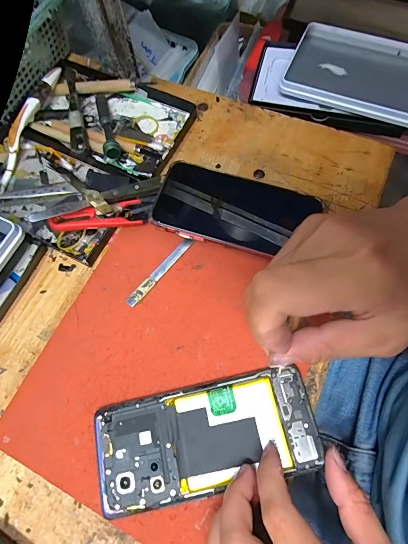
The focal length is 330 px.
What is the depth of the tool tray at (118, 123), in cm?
34.7
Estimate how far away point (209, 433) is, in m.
0.240
